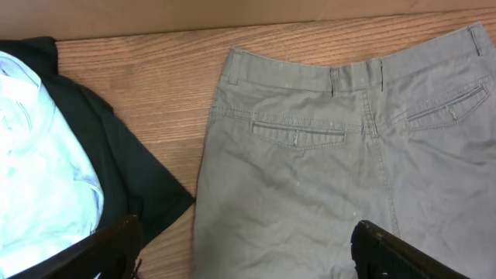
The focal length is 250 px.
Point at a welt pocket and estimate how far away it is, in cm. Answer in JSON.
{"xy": [293, 136], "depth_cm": 36.9}
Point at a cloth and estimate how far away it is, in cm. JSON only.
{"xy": [345, 144], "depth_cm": 37.1}
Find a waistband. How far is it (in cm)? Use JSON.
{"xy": [250, 68], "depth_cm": 37.9}
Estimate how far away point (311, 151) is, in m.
0.367
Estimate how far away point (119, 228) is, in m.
0.081
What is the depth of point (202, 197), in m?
0.351
